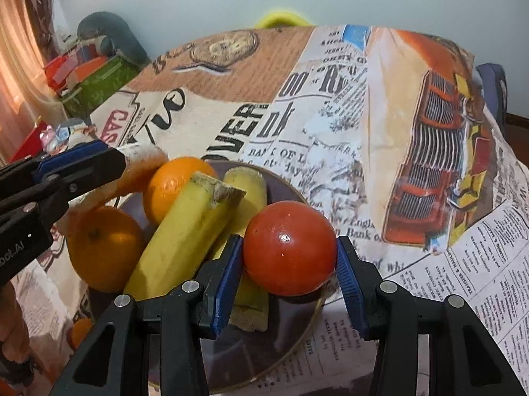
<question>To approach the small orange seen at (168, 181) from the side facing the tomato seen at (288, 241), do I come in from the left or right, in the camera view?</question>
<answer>right</answer>
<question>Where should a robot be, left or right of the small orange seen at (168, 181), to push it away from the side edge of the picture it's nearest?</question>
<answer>left</answer>
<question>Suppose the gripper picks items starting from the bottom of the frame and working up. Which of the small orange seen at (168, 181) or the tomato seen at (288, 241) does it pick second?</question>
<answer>the small orange</answer>
